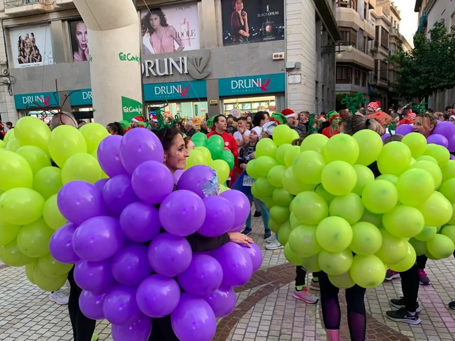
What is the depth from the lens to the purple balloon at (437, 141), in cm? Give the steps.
Edges: (426, 138), (448, 143)
Actual size across the view ≈ 21.3 cm
Size in the image = sqrt((448 - 426)^2 + (143 - 138)^2) = 23 px
Focal length ≈ 390 px
Distance = focal length * actual size / size in the image = 390 * 21.3 / 23 = 361.2 cm
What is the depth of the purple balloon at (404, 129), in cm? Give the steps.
Edges: (395, 130), (412, 130)
Actual size across the view ≈ 18.8 cm
Size in the image = 412 - 395 = 17 px
Distance = focal length * actual size / size in the image = 390 * 18.8 / 17 = 431.3 cm
